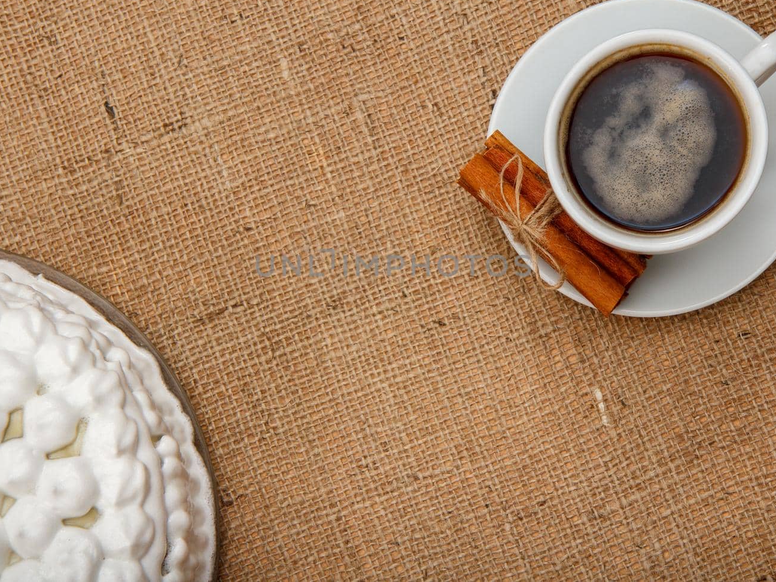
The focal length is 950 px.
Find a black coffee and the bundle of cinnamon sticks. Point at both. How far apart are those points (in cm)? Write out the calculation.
Black coffee: at (656, 141), depth ≈ 40.3 cm
Bundle of cinnamon sticks: at (560, 230), depth ≈ 42.0 cm
Offset across the image ≈ 5.3 cm
Depth offset = 42.0 − 40.3 = 1.7 cm
Distance = √(offset across the image² + depth offset²) = √(5.3² + 1.7²) = 5.6 cm
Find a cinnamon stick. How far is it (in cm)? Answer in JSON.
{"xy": [552, 237], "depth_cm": 41.8}
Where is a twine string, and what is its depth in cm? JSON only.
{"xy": [530, 222], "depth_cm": 41.4}
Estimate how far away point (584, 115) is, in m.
0.404
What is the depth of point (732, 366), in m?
0.452
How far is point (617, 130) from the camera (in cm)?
40.5
